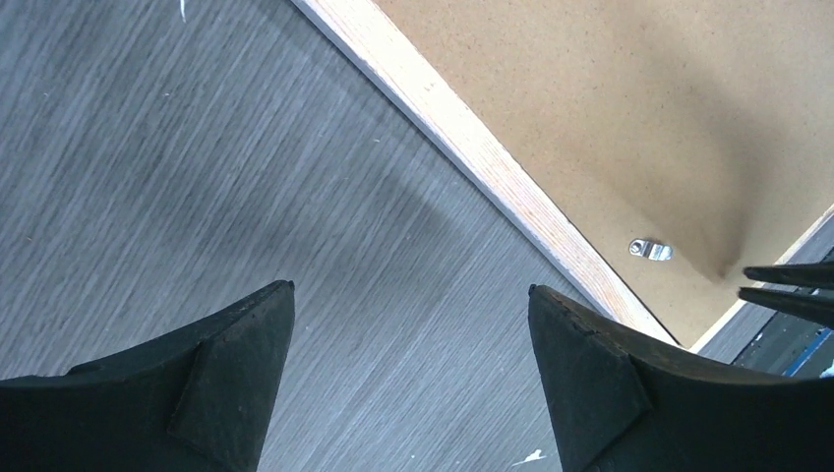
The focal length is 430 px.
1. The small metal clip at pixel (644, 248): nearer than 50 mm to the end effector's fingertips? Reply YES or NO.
NO
